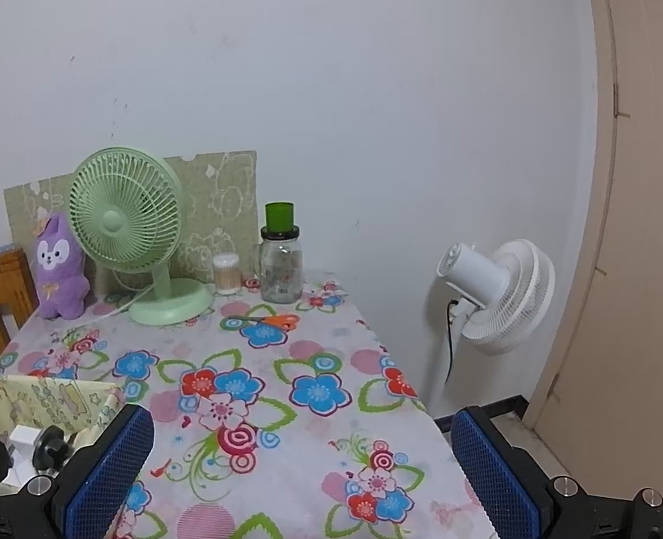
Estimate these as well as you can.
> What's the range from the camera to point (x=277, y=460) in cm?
Approximately 34.6 centimeters.
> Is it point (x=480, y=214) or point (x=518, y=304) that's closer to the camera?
Should be point (x=518, y=304).
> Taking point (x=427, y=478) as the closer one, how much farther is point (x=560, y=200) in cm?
64.6 centimeters, approximately.
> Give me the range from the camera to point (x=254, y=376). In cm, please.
About 48.3 centimeters.
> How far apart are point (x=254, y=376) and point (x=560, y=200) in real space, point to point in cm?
Best guess: 104.7 centimeters.
